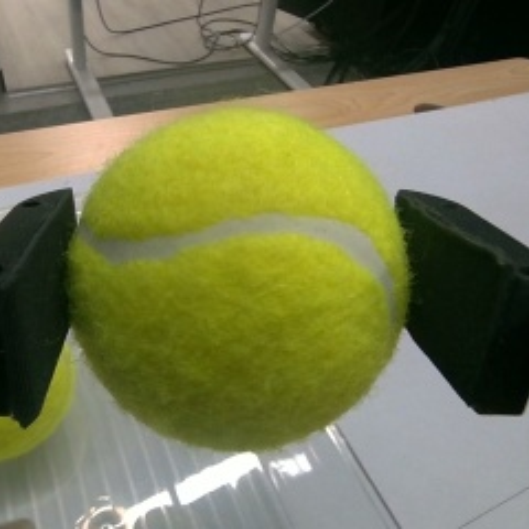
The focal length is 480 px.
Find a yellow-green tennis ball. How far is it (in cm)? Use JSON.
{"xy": [239, 258], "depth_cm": 7.9}
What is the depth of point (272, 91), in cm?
188.6
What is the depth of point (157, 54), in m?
1.999
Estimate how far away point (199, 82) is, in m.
1.873
